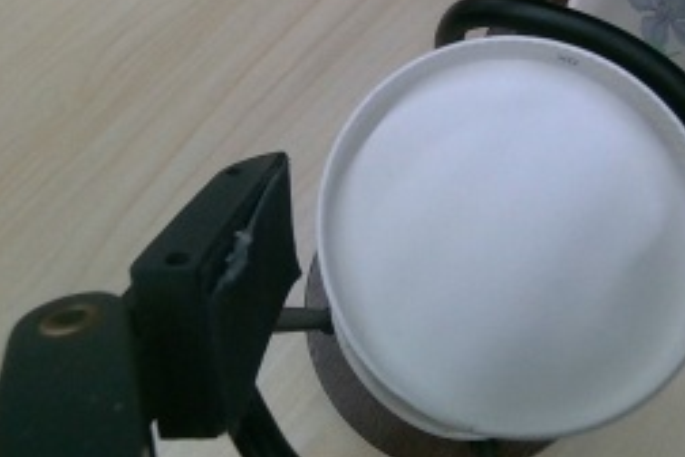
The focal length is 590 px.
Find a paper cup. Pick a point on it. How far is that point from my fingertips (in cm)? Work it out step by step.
Where the fingertips would meet: at (472, 191), depth: about 11.4 cm
Paper cup: at (520, 221), depth: about 7.4 cm
Forward = object depth - fingertip depth = 7.4 - 11.4 = -4.0 cm
Right of the fingertips: about 0.3 cm
Down from the fingertips: about 0.1 cm
Straight-line distance = sqrt(forward^2 + right^2 + down^2) = sqrt((-4.0)^2 + 0.3^2 + 0.1^2) = 4.0 cm
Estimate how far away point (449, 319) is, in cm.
7.2
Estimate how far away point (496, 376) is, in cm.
8.1
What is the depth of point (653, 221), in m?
0.074
